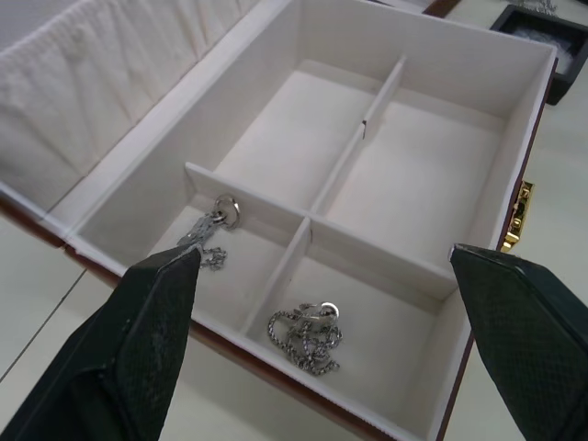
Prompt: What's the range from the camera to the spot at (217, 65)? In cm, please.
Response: 21.5 centimeters

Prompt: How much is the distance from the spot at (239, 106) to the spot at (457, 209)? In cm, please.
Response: 15.2 centimeters

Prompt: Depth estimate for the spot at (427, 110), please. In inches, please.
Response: 10.0 inches

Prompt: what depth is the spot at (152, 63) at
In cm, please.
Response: 19.2 centimeters

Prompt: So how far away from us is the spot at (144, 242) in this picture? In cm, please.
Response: 19.9 centimeters

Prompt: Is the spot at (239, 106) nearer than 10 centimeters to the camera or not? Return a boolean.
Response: false

